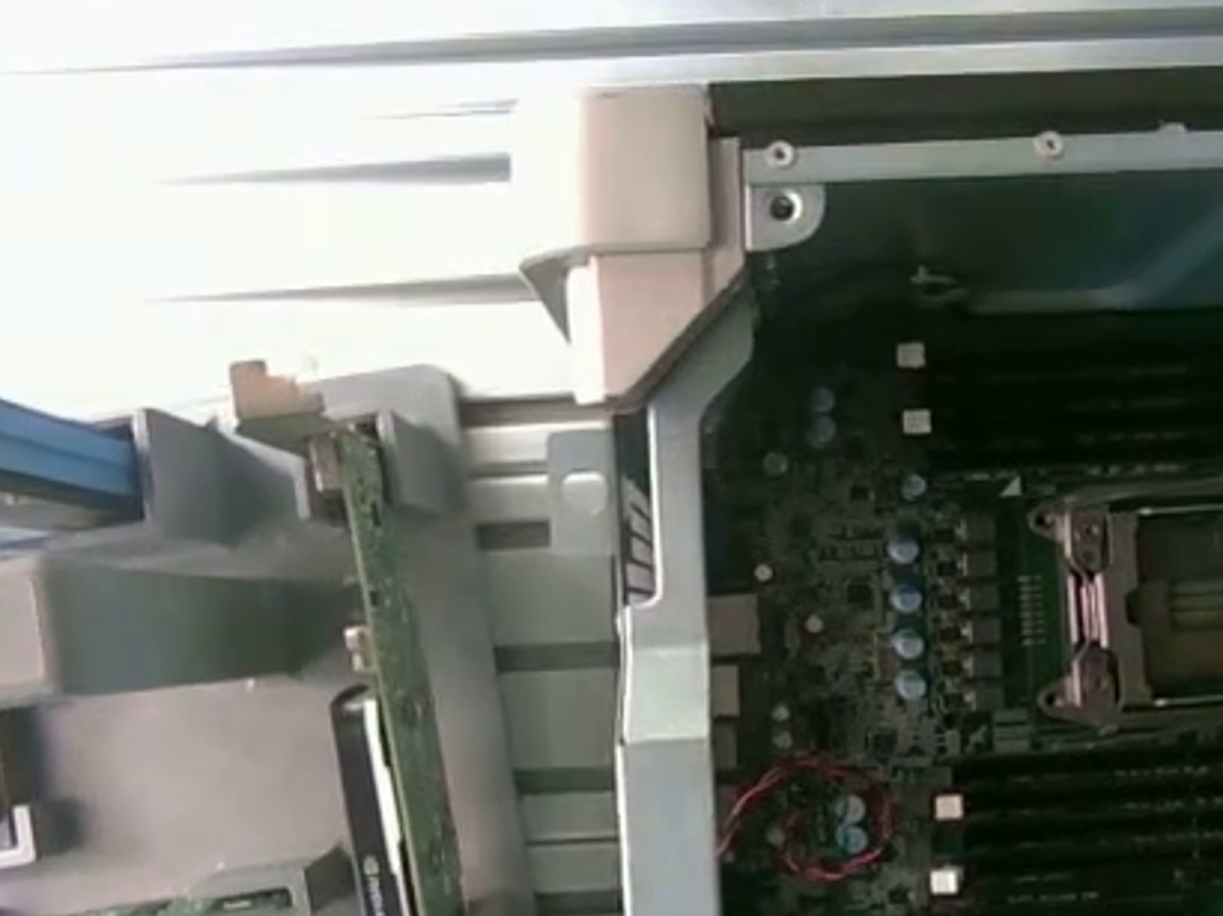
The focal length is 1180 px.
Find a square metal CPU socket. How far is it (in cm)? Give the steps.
Pixel: (1203, 604)
Endpoints: (1186, 481), (1202, 725)
Size in pixels = √((1202 − 1186)² + (725 − 481)²) = 245 px
Physical size ≈ 7.5 cm
Depth = focal length × physical size / size in pixels = 1180 × 7.5 / 245 = 36.1 cm
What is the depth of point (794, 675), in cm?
36.0
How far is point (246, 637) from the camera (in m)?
0.342
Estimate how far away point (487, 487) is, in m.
0.382
